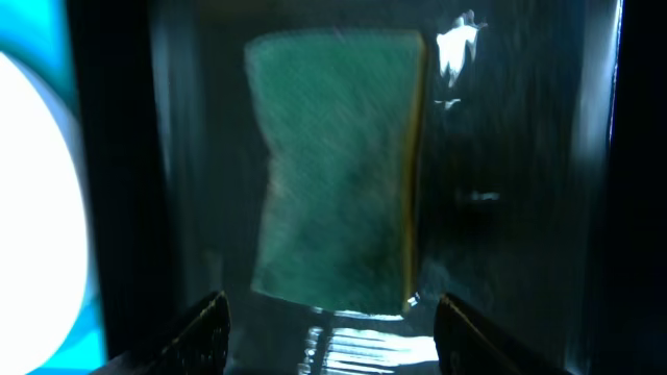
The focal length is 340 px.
Starting from the current fingertip position, how should the arm move in the gripper frame to reach the green sponge seen at <339, 166>?
0.3 cm right; 3.1 cm up; 3.1 cm forward

